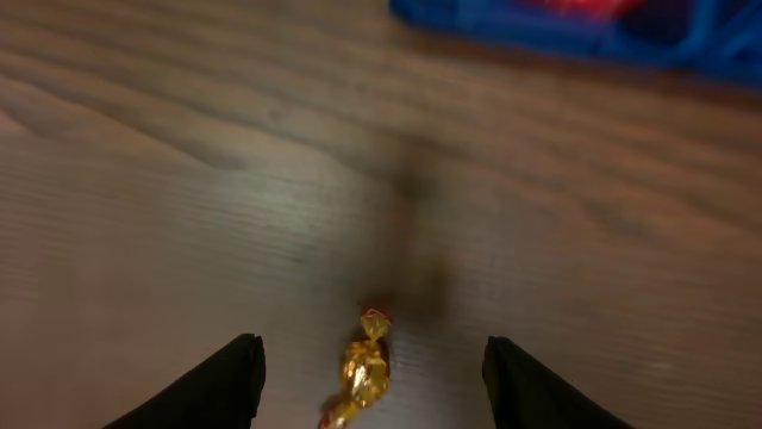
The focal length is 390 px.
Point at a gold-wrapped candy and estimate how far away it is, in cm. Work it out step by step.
Location: (366, 355)
Opposite edges: (342, 367), (388, 384)
Size in the image = √((388 − 342)² + (384 − 367)²) = 49 px
True size ≈ 2.3 cm
Distance from the camera = focal length × true size ÷ size in the image = 390 × 2.3 ÷ 49 = 18.3 cm
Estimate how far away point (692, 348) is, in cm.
18.8
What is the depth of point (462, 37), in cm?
18.7
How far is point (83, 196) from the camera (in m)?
0.197
